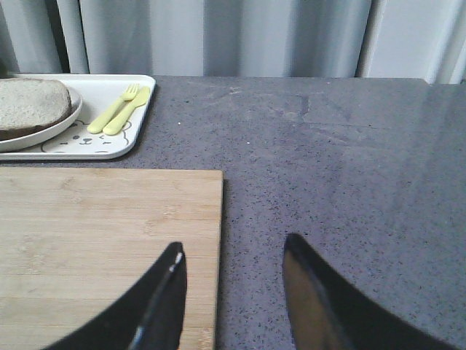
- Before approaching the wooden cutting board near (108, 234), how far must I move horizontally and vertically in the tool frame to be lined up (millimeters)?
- 121 mm left, 110 mm down
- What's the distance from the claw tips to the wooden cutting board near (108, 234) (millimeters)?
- 258 mm
